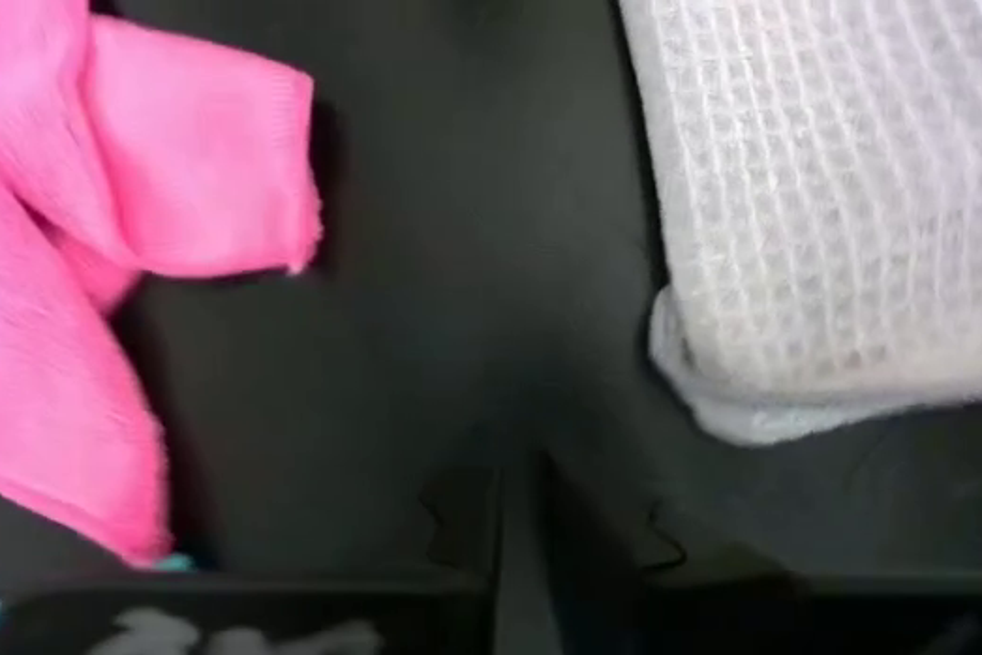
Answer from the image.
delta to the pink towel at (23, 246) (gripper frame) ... Left 137 mm, up 20 mm, forward 79 mm
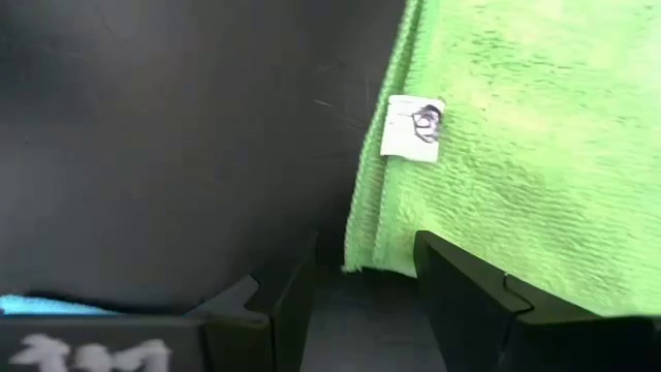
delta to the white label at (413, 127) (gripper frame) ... Right 19 mm, up 33 mm, forward 25 mm
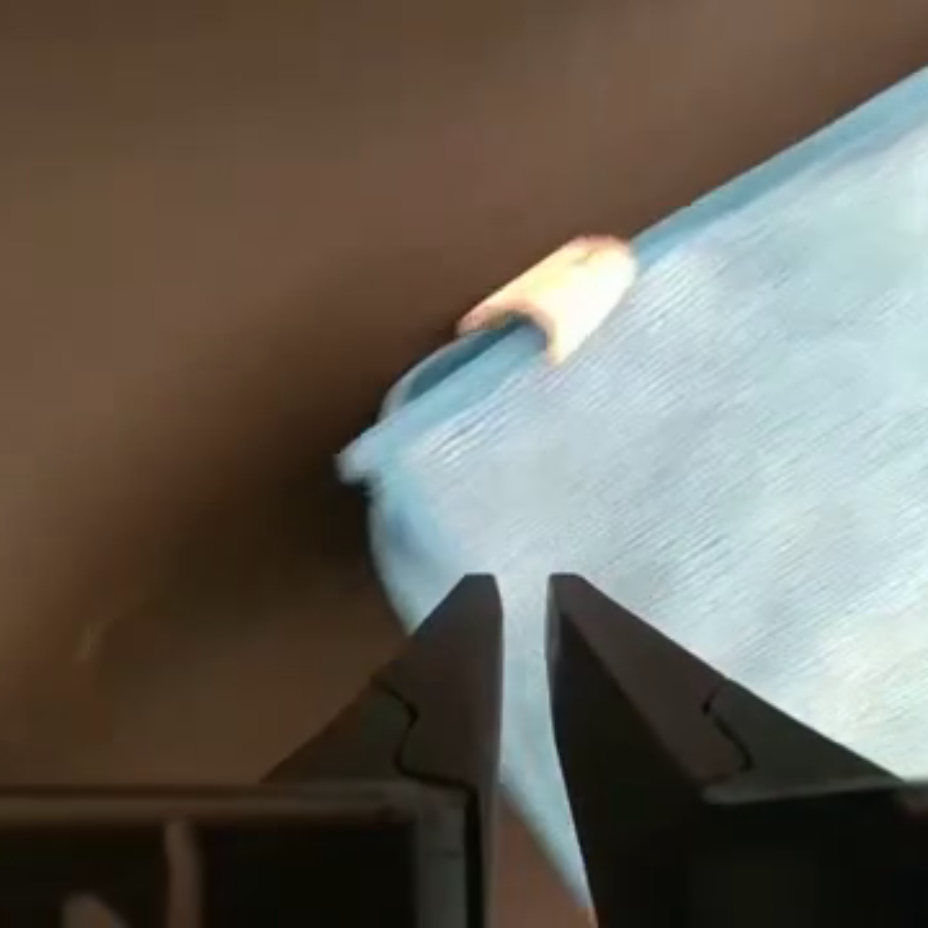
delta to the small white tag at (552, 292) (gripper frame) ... Right 8 mm, up 35 mm, forward 52 mm
